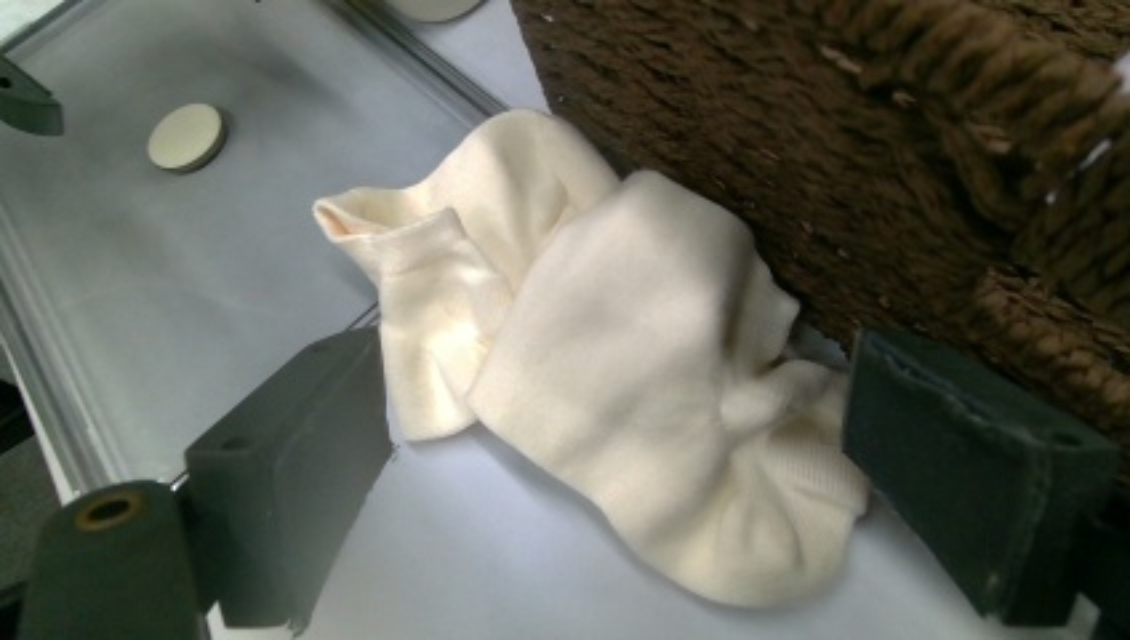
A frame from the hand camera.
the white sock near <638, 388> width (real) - 0.075 m
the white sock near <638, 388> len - 0.108 m
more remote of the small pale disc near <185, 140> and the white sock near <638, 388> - the small pale disc
